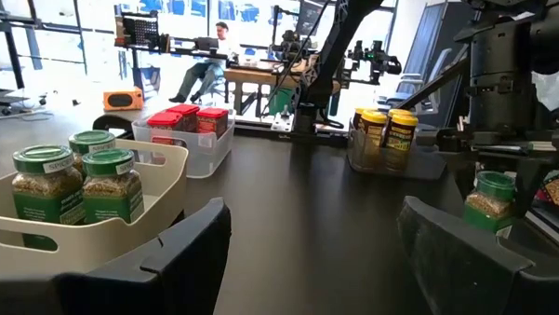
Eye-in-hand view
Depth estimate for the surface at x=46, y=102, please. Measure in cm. 82.8 cm.
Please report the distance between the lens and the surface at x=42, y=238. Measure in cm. 29.2 cm.
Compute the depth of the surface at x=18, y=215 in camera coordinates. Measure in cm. 30.6 cm.
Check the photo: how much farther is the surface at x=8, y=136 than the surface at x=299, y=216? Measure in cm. 15.9 cm.
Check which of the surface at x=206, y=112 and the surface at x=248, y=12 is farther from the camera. The surface at x=248, y=12.
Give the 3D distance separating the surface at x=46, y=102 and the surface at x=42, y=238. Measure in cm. 70.9 cm.
